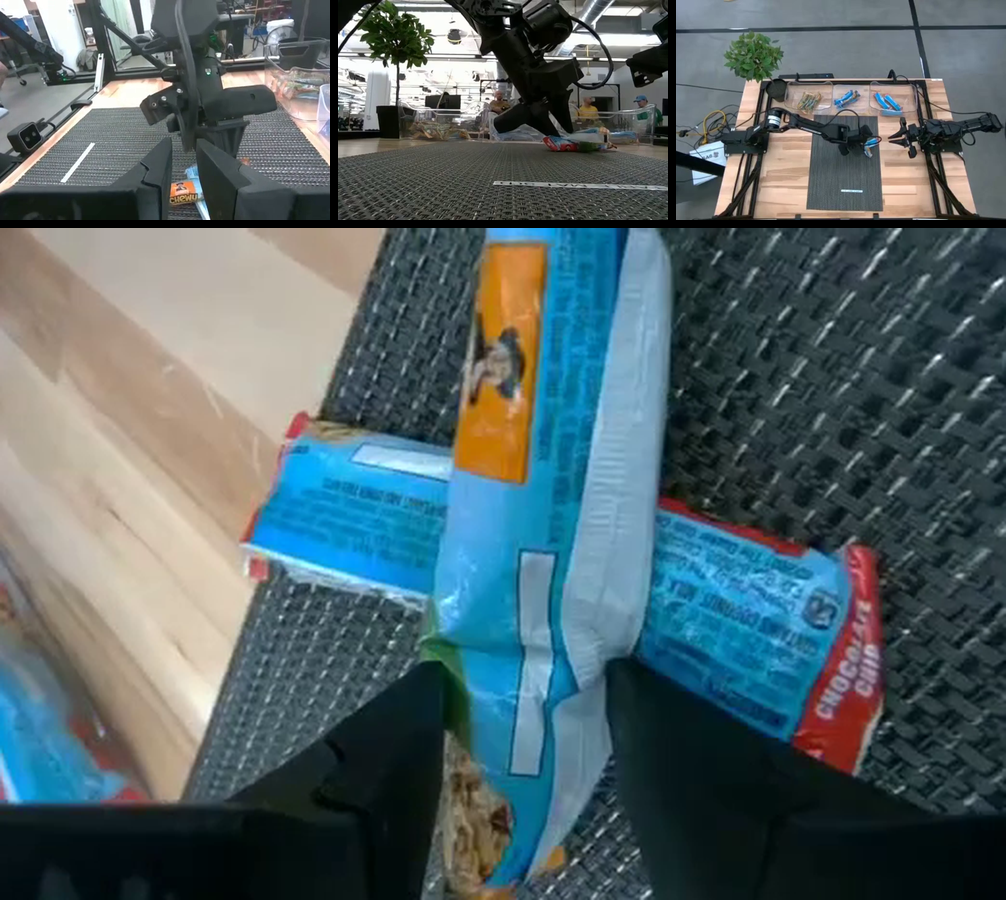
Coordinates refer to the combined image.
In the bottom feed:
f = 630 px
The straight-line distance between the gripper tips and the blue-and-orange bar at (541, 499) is 3.6 cm.
